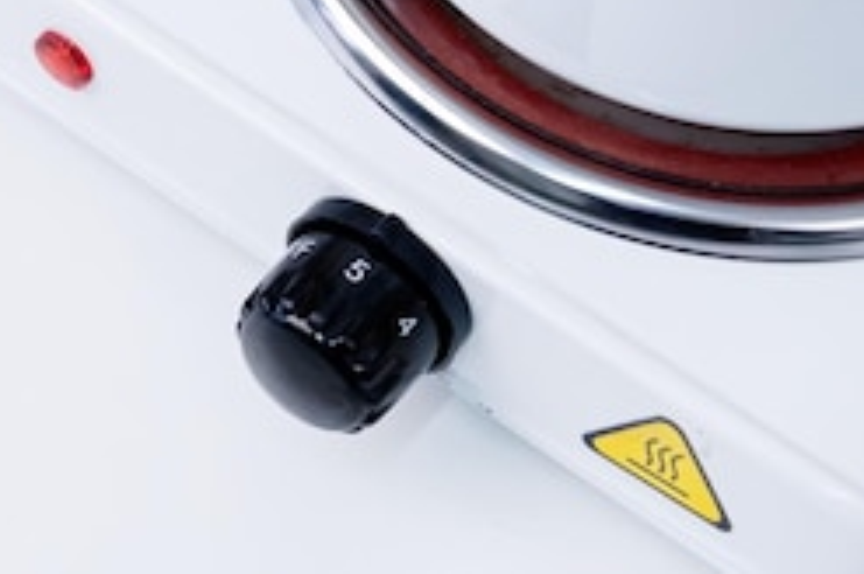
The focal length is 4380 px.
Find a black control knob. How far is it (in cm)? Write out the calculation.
Location: (351, 316)
Endpoints: (274, 397), (421, 243)
Size in pixels = √((421 - 274)² + (397 - 243)²) = 213 px
True size ≈ 3.6 cm
Depth = focal length × true size / size in pixels = 4380 × 3.6 / 213 = 74.0 cm
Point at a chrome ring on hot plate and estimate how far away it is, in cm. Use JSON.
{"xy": [687, 155], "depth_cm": 76.2}
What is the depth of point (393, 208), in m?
0.758
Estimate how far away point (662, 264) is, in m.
0.751
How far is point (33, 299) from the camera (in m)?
0.797
